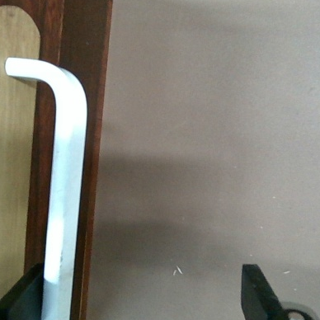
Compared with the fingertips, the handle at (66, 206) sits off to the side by 0.03 m to the left.
